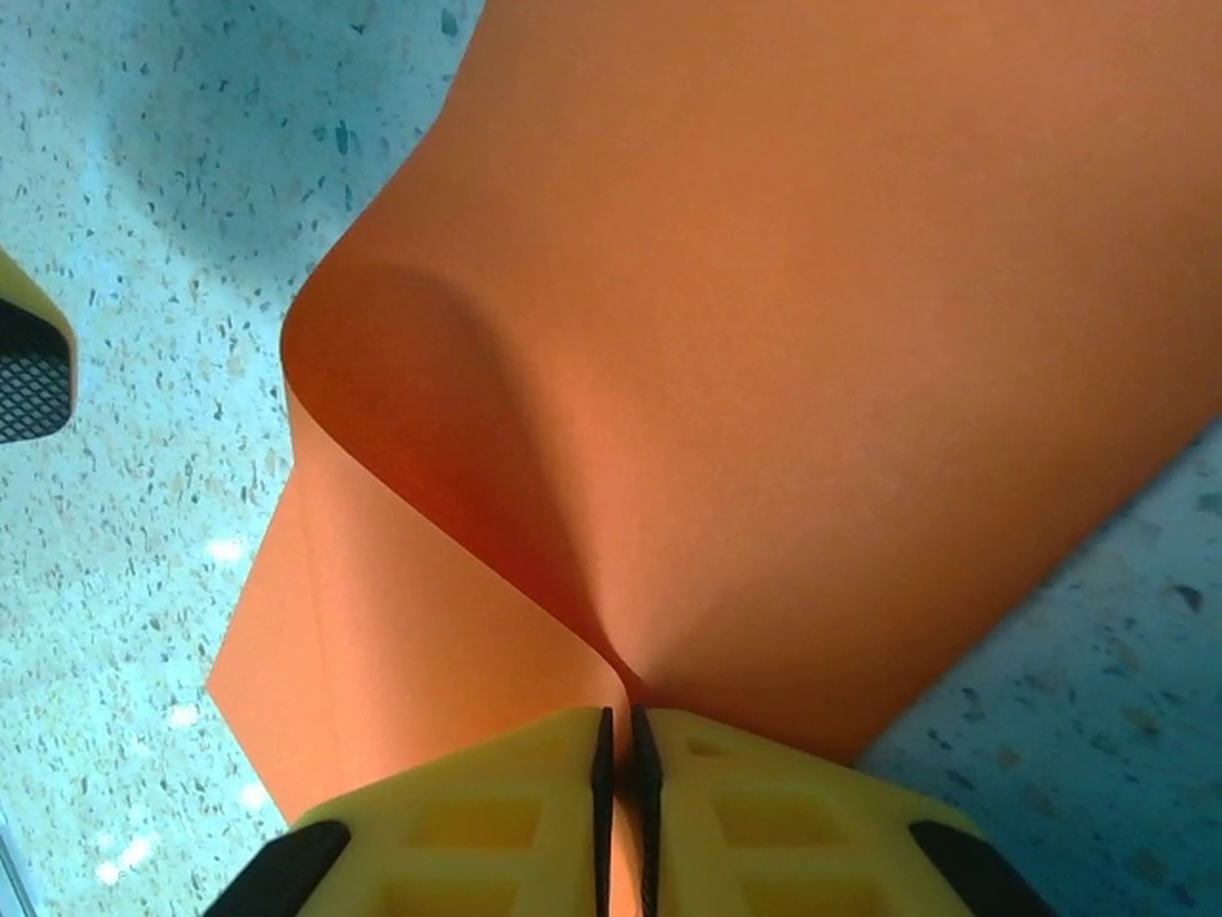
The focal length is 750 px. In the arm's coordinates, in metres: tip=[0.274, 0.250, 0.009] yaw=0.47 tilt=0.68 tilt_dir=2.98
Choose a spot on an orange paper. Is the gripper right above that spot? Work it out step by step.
Orange paper: pixel (753, 333)
Where the gripper would land: (625, 743)
Error right in the picture ≈ 0.016 m
Error up in the picture ≈ 0.050 m
Picture right, in the arm's axes = (cos(yaw), sin(yaw)) = (cos(0.47), sin(0.47)) = (0.892, 0.453)
Picture up, in the arm's axes = (-sin(yaw), cos(yaw)) = (-0.453, 0.892)
Move = error right × picture right + error up × picture up = 0.016 × (0.892, 0.453) + 0.050 × (-0.453, 0.892) = (-0.008, 0.052) m
Goal = tip + move = (0.274, 0.250) + (-0.008, 0.052) = (0.266, 0.302) m
Distance to move = √((-0.008)² + 0.052²) = 0.053 m
Lined up (within 0.02 m)? 0.053 ≥ 0.02, so no
